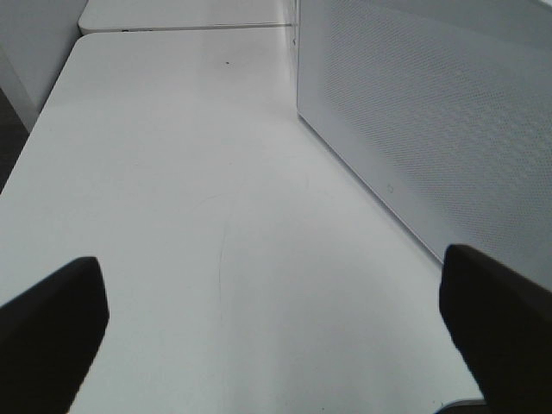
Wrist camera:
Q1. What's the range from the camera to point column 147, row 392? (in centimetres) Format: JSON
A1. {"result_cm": 33.6}

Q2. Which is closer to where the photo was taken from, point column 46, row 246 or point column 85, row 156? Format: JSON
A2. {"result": "point column 46, row 246"}

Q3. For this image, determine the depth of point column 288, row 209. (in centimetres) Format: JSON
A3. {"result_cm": 45.3}

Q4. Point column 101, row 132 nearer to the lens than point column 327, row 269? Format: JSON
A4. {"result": false}

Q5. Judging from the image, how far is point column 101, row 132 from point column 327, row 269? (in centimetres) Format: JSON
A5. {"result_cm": 33.5}

